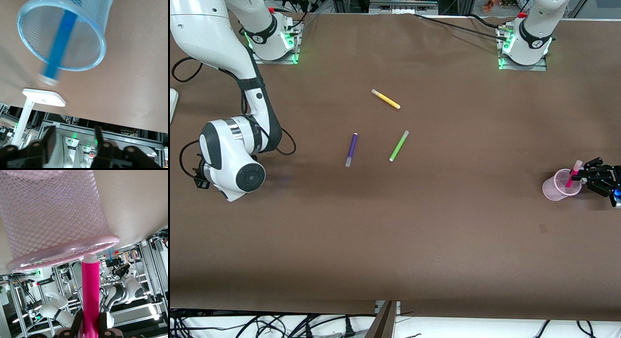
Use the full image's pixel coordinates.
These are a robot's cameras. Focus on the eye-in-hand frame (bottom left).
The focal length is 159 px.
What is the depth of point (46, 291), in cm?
119.1
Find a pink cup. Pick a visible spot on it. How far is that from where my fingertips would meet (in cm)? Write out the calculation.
Where the fingertips would meet: at (91, 321), depth ~ 16.4 cm
Pink cup: at (46, 214), depth ~ 11.9 cm
Ahead = object depth - fingertip depth = 11.9 - 16.4 = -4.5 cm
Right of the fingertips ~ -3.0 cm
Down from the fingertips ~ -9.7 cm
Straight-line distance = sqrt(ahead**2 + right**2 + down**2) = sqrt((-4.5)**2 + (-3.0)**2 + (-9.7)**2) = 11.1 cm
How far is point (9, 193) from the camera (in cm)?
11.9
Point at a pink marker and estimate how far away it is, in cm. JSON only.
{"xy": [90, 300], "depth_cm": 13.3}
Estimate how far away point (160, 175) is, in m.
0.250
